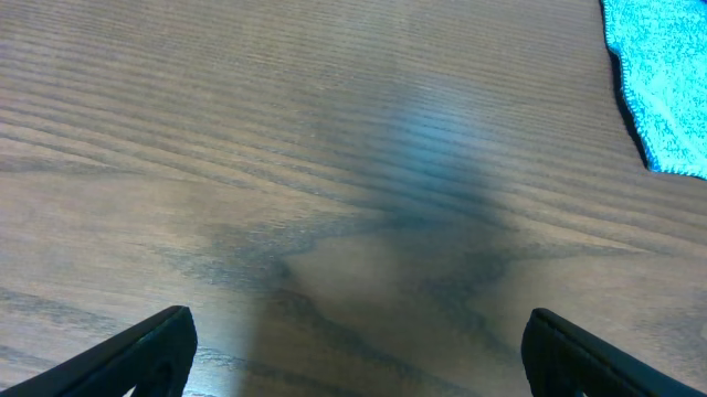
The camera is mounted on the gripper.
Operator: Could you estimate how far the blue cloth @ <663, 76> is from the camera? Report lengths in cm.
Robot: Depth: 21.9 centimetres.
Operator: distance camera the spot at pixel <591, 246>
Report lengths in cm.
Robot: It's roughly 17.6 centimetres from the lens.
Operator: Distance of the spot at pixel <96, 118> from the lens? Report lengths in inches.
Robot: Approximately 7.0 inches.
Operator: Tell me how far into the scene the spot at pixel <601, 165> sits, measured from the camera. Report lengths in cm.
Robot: 19.3 centimetres.
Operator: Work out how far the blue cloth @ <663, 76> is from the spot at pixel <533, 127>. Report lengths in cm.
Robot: approx 10.0 centimetres
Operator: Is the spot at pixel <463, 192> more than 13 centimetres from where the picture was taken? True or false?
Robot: True.
